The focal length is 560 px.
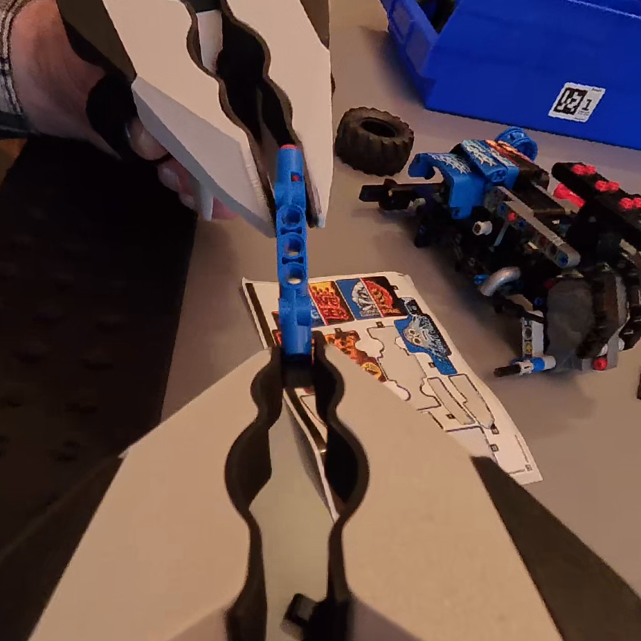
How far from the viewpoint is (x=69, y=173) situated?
30.5 centimetres

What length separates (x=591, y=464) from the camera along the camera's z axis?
0.879 ft

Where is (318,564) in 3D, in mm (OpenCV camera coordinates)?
(-1, 93, 196)

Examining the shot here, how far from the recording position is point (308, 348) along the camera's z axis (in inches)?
5.37

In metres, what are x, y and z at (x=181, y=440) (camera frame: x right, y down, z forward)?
(-0.025, 0.022, 0.094)

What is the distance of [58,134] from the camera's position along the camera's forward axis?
1.067ft

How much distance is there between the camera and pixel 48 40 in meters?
0.288

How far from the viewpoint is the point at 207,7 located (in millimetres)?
227

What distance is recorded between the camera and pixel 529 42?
0.500 metres

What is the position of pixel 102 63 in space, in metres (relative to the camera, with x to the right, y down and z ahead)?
(-0.070, -0.078, 0.189)

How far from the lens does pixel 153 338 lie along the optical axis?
24.1 centimetres

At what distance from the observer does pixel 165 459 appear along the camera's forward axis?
9.0cm
